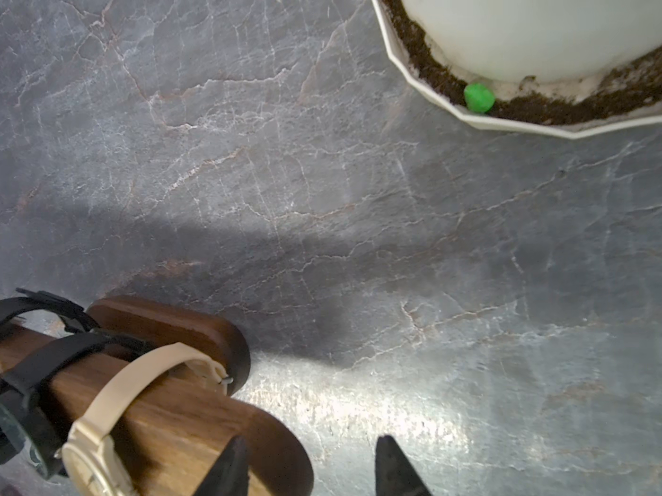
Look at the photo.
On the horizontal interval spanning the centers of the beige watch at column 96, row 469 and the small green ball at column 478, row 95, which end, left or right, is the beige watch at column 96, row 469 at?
Left.
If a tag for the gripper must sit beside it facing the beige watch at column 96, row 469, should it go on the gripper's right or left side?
Left.
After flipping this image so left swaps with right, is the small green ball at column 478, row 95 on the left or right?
Left.
